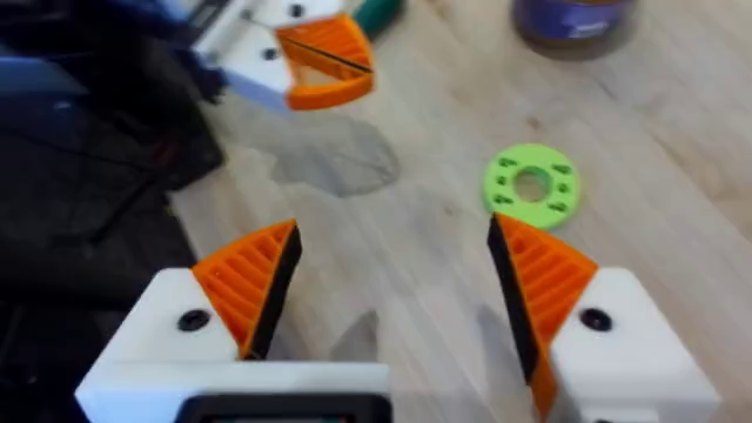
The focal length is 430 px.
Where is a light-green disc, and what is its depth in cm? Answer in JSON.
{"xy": [534, 159], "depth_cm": 41.7}
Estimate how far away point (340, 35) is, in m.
0.298
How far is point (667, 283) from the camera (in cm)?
39.0
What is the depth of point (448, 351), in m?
0.391
